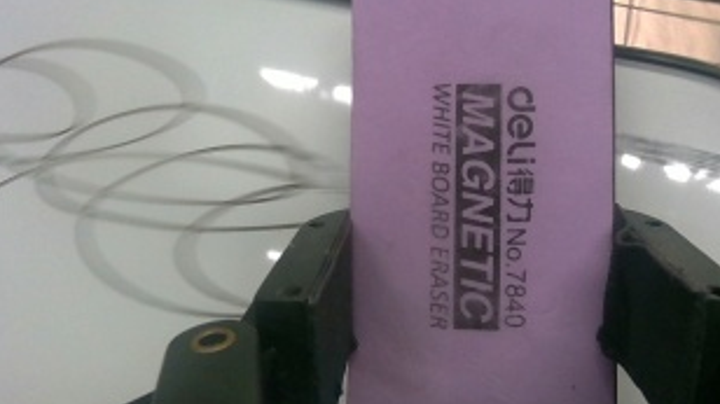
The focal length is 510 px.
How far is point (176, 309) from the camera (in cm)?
15.0
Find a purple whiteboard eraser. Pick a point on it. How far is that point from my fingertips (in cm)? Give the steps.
Where the fingertips would meet: pixel (474, 248), depth ≈ 11.2 cm
Purple whiteboard eraser: pixel (480, 372), depth ≈ 9.4 cm
Ahead = object depth − fingertip depth = 9.4 − 11.2 = -1.8 cm
Right of the fingertips ≈ 0.0 cm
Down from the fingertips ≈ 2.2 cm
Total distance = √(ahead² + right² + down²) = √((-1.8)² + 0.0² + 2.2²) = 2.8 cm
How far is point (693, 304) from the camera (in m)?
0.07
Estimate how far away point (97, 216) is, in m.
0.15
